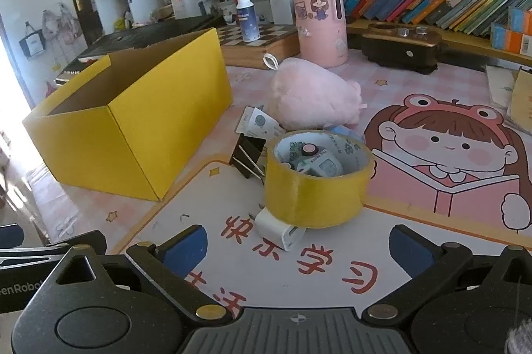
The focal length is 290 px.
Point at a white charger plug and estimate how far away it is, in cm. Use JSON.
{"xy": [279, 232], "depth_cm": 20.8}
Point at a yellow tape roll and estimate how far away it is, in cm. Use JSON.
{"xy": [316, 180], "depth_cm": 19.1}
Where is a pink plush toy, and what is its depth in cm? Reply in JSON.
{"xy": [311, 100], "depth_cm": 28.7}
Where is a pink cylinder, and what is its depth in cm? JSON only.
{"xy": [318, 20], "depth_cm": 42.9}
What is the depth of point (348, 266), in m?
0.202
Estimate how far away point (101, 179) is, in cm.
28.8
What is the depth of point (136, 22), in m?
0.998
